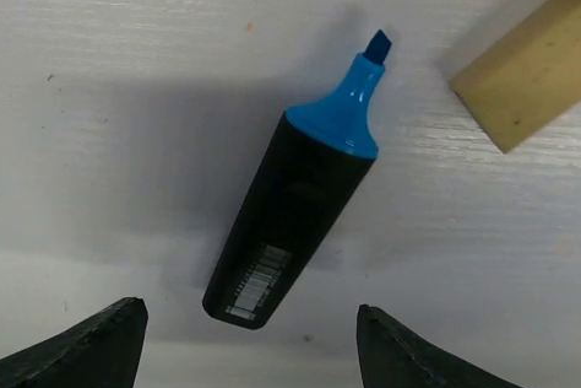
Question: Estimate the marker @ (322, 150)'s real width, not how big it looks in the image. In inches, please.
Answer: approximately 1.0 in

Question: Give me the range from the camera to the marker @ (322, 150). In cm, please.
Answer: approximately 12.3 cm

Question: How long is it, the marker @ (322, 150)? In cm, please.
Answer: approximately 9.9 cm

